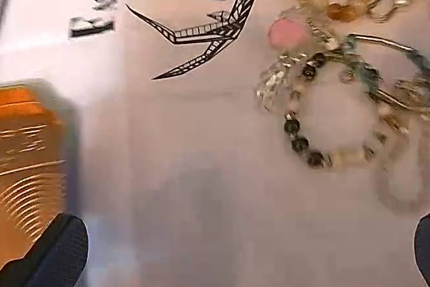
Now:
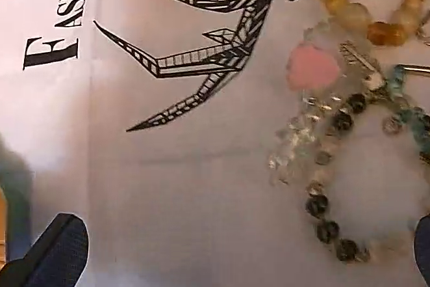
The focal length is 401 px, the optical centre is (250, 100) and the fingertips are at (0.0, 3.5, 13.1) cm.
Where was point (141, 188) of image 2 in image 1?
[164, 117]
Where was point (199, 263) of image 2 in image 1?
[207, 168]
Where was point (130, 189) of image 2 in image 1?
[157, 118]
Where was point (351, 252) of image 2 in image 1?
[318, 159]
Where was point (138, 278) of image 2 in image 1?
[162, 180]
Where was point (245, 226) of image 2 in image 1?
[239, 140]
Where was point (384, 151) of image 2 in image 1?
[341, 92]
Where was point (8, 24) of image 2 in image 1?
[52, 9]
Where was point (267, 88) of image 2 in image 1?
[254, 49]
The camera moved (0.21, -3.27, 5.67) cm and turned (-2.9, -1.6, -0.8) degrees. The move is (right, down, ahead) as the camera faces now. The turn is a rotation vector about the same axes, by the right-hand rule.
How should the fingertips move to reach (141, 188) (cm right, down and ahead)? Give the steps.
Match in image 1: (164, 117)
Lens distortion: small
Corrected for the turn = (164, 117) rotated by (2.9, 1.6, 0.8) degrees = (176, 96)
Parallax in y = 96 - 188 = -92 px
Pixels from centre = 96 - 100 = -4 px
Depth = (focal length × move down - pixels from centre × move ahead) / parallax = (401 × (-3.27) - (-4) × 5.67) / (-92) = (-1311.27 - (-22.68)) / (-92) = -1288.59 / (-92) = 14.0 cm
Right of the camera ≈ -4.0 cm
Down from the camera ≈ 3.2 cm
From the fingertips = (right, down, depth) - fingertips = (-4.0, 3.2, 14.0) - (0.0, 3.5, 13.1) = (-4.0, -0.3, 0.9) cm
Is that point where the fingertips would close? maybe
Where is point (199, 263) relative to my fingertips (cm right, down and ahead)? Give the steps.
Match in image 1: (207, 168)
Lens distortion: too large to triangulate
Depth ≈ 12.3 cm
Right of the camera ≈ -1.7 cm
Down from the camera ≈ 5.4 cm
From the fingertips = (right, down, depth) - fingertips = (-1.7, 5.4, 12.3) - (0.0, 3.5, 13.1) = (-1.7, 1.9, -0.8) cm
Is that point where the fingertips would close? maybe
